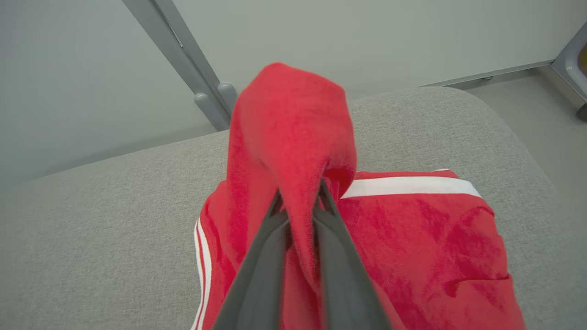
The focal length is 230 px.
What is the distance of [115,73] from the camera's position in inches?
17.18

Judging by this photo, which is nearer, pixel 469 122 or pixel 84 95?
pixel 469 122

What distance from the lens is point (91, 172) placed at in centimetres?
30.4

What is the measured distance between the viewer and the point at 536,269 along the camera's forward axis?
17.2cm

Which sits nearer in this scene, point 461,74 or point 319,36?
point 319,36

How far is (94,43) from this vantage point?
1.241 ft

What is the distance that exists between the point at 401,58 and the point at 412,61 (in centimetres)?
3.5

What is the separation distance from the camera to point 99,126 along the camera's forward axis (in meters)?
0.541

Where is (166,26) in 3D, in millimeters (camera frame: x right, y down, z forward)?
(-217, -233, 377)

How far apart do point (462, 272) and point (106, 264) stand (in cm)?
31.9

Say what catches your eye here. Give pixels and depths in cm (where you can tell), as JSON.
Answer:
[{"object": "slanted grey metal post", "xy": [183, 55], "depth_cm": 42.8}, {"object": "garment", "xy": [294, 138]}]

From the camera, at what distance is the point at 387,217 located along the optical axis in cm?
18.2

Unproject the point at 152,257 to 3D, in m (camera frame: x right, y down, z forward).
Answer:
(-0.139, 0.094, 0.218)

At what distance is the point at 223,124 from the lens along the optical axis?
602 mm

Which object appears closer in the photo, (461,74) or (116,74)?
(116,74)

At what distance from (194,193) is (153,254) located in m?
0.071

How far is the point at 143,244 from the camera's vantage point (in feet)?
0.745
